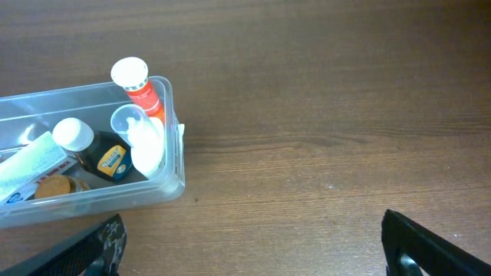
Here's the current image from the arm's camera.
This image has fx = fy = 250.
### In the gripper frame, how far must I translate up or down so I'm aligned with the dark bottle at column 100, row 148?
The gripper should go 54 millimetres down.

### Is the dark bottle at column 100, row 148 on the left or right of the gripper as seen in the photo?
Left for the dark bottle at column 100, row 148.

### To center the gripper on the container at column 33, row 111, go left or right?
Left, that's it.

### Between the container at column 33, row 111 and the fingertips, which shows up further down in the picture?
The fingertips are further down in the picture.

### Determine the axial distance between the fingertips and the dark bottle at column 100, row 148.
Roughly 172 millimetres.

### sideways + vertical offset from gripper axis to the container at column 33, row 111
Go 268 millimetres left and 29 millimetres down.

